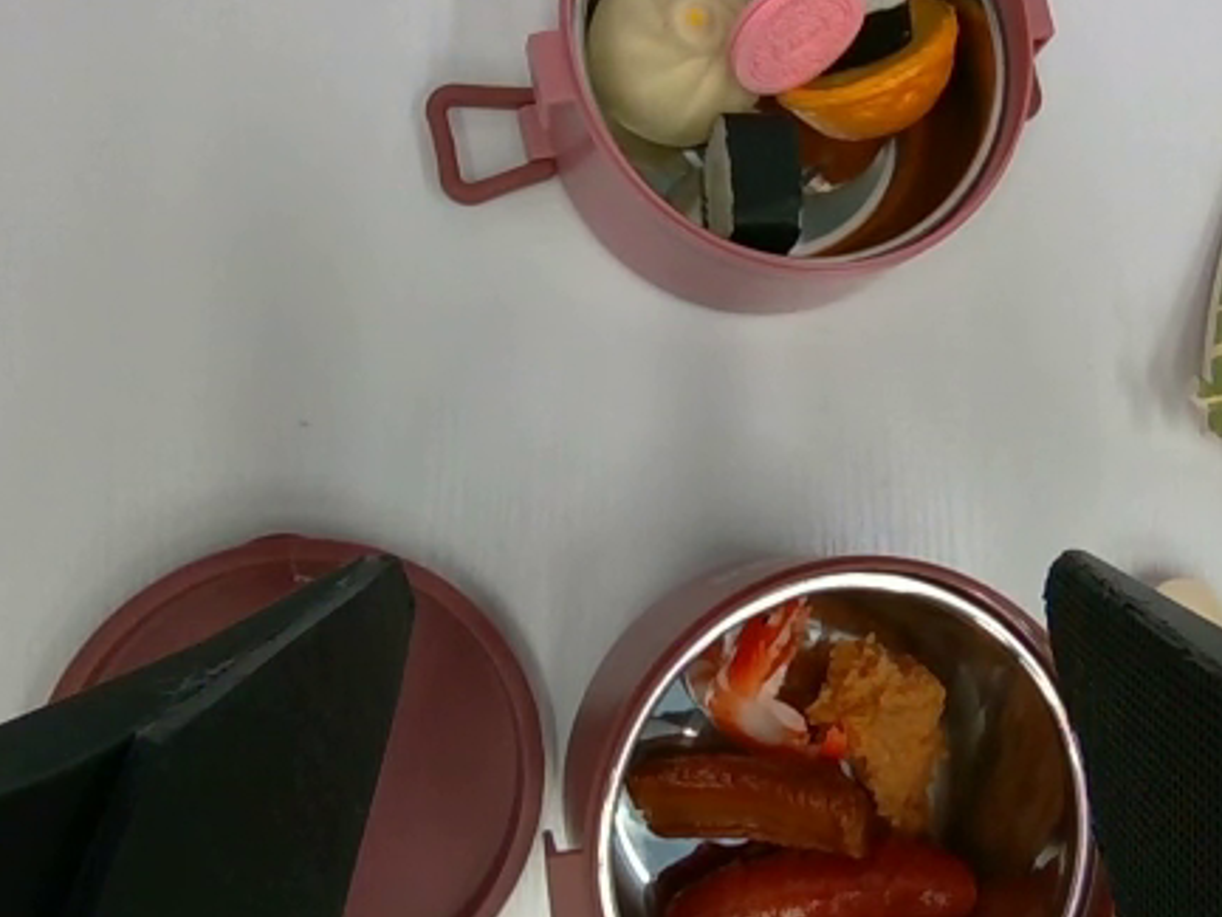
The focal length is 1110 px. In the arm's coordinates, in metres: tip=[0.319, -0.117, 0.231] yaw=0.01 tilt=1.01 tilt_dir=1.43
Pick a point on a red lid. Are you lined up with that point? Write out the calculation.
Red lid: at (455, 811)
Going straight down, the gripper lands at: (565, 579)
Offset right in the picture ≈ -0.033 m
Offset up in the picture ≈ -0.072 m
Picture right, in the arm's axes = (cos(yaw), sin(yaw)) = (cos(0.01), sin(0.01)) = (1.000, 0.010)
Picture up, in the arm's axes = (-sin(yaw), cos(yaw)) = (-0.010, 1.000)
Move = offset right × picture right + offset up × picture up = -0.033 × (1.000, 0.010) + (-0.072) × (-0.010, 1.000) = (-0.032, -0.072) m
New position = tip + move = (0.319, -0.117) + (-0.032, -0.072) = (0.287, -0.189) m
Length of the move = √((-0.032)² + (-0.072)²) = 0.079 m
Lined up (within 0.02 m)? 0.079 ≥ 0.02, so no
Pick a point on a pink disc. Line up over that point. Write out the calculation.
Pink disc: at (794, 29)
Going straight down, the gripper lands at: (565, 579)
Offset right in the picture ≈ 0.060 m
Offset up in the picture ≈ 0.163 m
Picture right, in the arm's axes = (cos(yaw), sin(yaw)) = (cos(0.01), sin(0.01)) = (1.000, 0.010)
Picture up, in the arm's axes = (-sin(yaw), cos(yaw)) = (-0.010, 1.000)
Move = offset right × picture right + offset up × picture up = 0.060 × (1.000, 0.010) + 0.163 × (-0.010, 1.000) = (0.058, 0.164) m
New position = tip + move = (0.319, -0.117) + (0.058, 0.164) = (0.377, 0.047) m
Length of the move = √(0.058² + 0.164²) = 0.174 m
Lined up already (within 0.02 m)? 0.174 ≥ 0.02, so no
